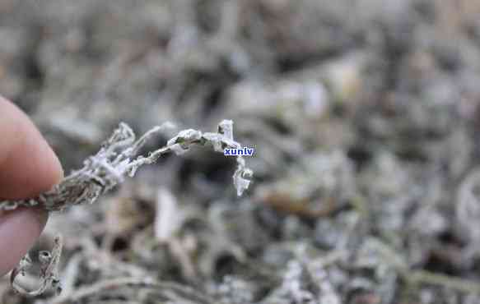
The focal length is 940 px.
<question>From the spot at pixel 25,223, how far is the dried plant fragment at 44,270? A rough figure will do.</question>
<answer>1 centimetre</answer>
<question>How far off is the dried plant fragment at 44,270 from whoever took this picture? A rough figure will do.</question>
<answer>16 centimetres</answer>
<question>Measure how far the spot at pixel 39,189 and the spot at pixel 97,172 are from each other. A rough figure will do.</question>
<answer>1 centimetre</answer>
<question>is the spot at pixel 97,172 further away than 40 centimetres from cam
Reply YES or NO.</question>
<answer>NO</answer>
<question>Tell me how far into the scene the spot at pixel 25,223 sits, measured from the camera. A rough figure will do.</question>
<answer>16 centimetres</answer>
